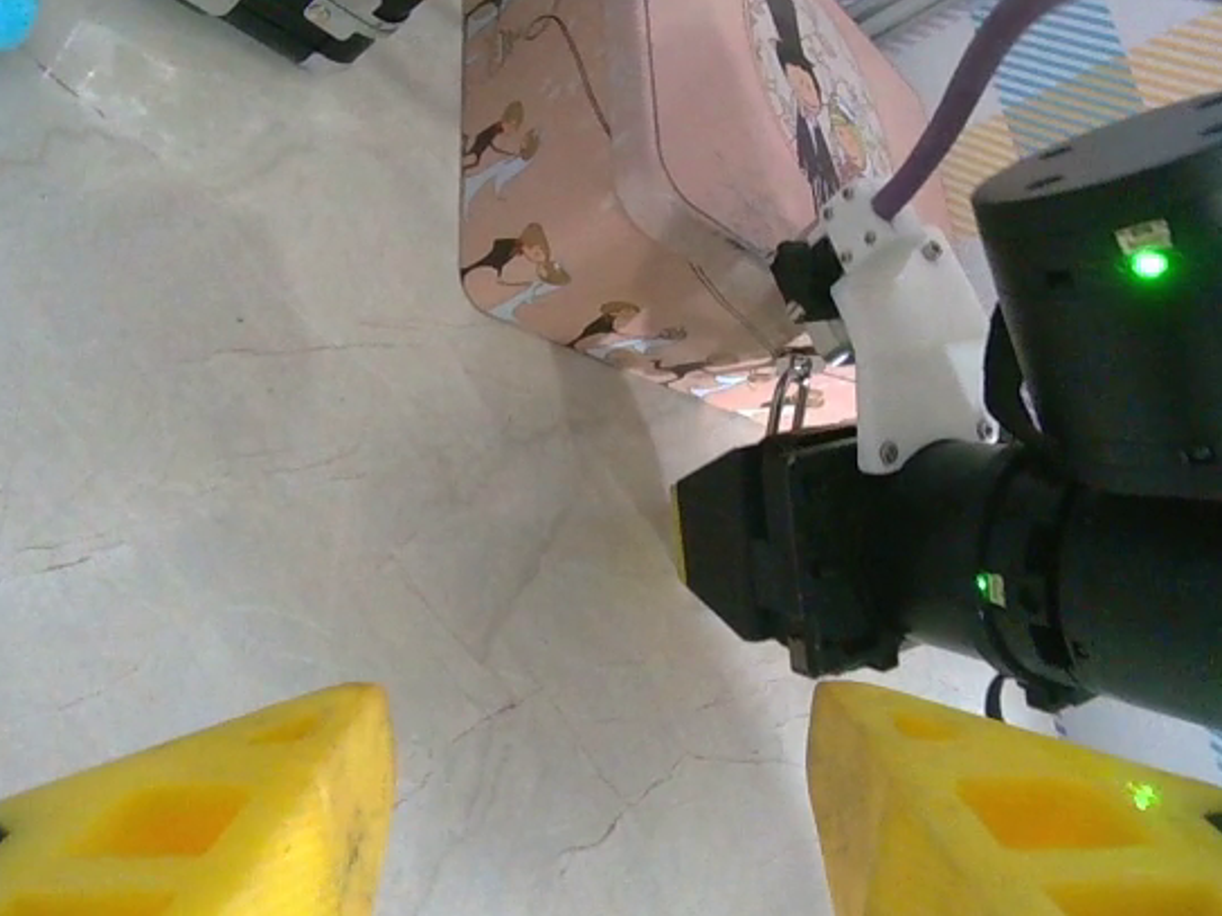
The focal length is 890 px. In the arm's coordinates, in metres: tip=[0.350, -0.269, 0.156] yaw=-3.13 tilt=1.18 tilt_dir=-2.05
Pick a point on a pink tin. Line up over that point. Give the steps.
Pink tin: at (629, 102)
Going straight down, the gripper lands at: (81, 799)
Gap right in the image ≈ 0.069 m
Gap up in the image ≈ 0.183 m
Image right, in the arm's axes = (cos(yaw), sin(yaw)) = (cos(-3.13), sin(-3.13)) = (-1.000, -0.012)
Image up, in the arm's axes = (-sin(yaw), cos(yaw)) = (0.012, -1.000)
Move = gap right × image right + gap up × image up = 0.069 × (-1.000, -0.012) + 0.183 × (0.012, -1.000) = (-0.067, -0.184) m
New position = tip + move = (0.350, -0.269) + (-0.067, -0.184) = (0.283, -0.453) m
Distance to move = √((-0.067)² + (-0.184)²) = 0.196 m
Already lined up (within 0.02 m)? 0.196 ≥ 0.02, so no
